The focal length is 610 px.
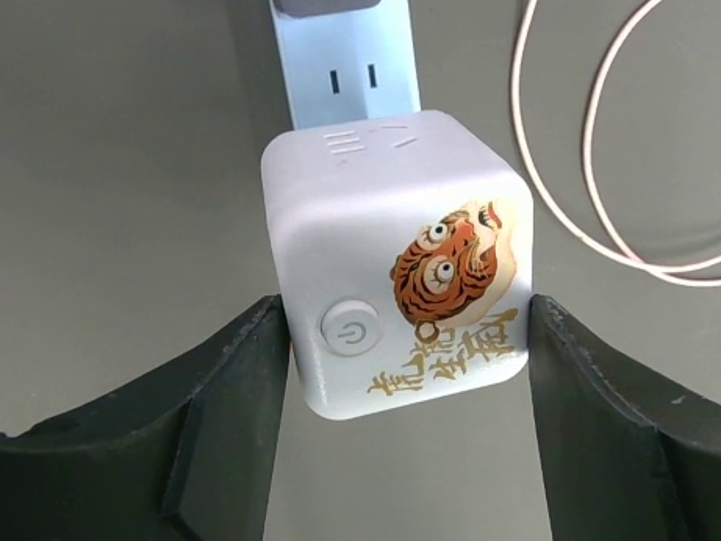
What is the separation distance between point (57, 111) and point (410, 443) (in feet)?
0.667

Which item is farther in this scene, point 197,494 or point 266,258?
point 266,258

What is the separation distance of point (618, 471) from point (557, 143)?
0.648 feet

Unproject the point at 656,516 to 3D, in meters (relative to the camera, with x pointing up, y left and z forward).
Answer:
(-0.027, -0.032, 0.066)

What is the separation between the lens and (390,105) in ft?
0.677

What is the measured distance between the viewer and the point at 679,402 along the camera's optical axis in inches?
3.19

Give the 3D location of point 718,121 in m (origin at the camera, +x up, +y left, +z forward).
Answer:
(0.068, -0.163, 0.263)

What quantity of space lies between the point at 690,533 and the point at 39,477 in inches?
2.34

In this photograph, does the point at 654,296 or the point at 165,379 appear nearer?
the point at 165,379

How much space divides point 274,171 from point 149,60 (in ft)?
0.339

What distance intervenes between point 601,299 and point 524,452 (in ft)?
0.289

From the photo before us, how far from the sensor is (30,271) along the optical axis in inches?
9.08

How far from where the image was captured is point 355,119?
20.6 cm

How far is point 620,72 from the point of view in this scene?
0.245 metres

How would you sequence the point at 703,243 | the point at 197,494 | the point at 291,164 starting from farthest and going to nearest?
1. the point at 703,243
2. the point at 291,164
3. the point at 197,494

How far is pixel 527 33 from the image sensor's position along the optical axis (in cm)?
23.2

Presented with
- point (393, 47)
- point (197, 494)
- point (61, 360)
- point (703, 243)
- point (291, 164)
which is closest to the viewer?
point (197, 494)

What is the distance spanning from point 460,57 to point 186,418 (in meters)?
0.189

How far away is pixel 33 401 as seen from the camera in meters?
0.249

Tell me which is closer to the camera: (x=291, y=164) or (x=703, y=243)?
(x=291, y=164)

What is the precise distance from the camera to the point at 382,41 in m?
0.197

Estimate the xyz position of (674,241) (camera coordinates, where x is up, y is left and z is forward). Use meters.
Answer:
(0.014, -0.151, 0.282)

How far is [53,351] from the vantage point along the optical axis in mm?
243
